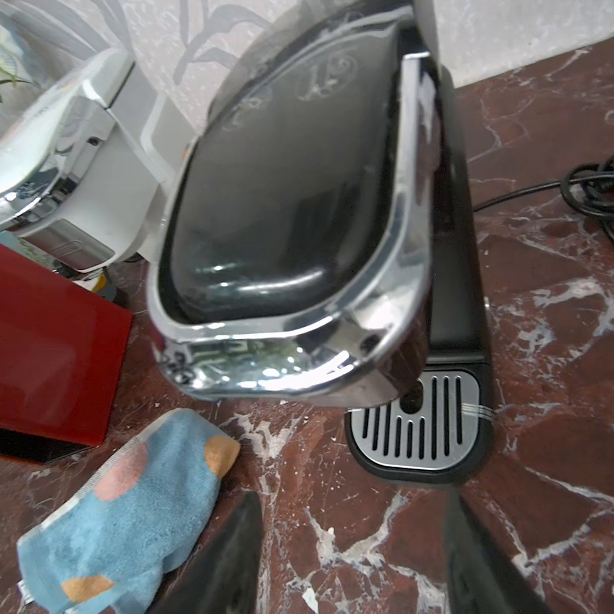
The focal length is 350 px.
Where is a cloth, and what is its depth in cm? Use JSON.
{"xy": [95, 559], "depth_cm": 24.3}
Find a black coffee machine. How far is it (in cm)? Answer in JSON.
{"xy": [316, 299], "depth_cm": 8.4}
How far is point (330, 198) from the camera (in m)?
0.093
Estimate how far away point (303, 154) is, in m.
0.105
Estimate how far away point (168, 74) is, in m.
0.553
